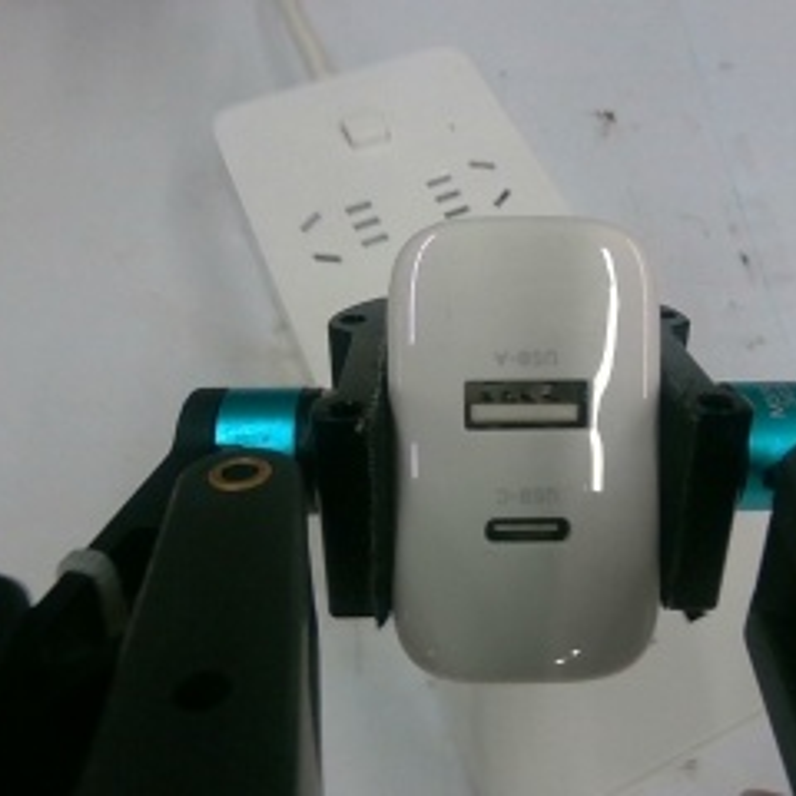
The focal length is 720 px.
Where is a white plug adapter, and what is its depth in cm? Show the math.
Position in the image: (525, 306)
Opposite edges: (524, 220), (524, 678)
Apparent size = 678 - 220 = 458 px
Physical size ≈ 5.8 cm
Depth = focal length × physical size / apparent size = 720 × 5.8 / 458 = 9.1 cm
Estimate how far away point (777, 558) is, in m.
0.08
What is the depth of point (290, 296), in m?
0.19
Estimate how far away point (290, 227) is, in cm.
20.4
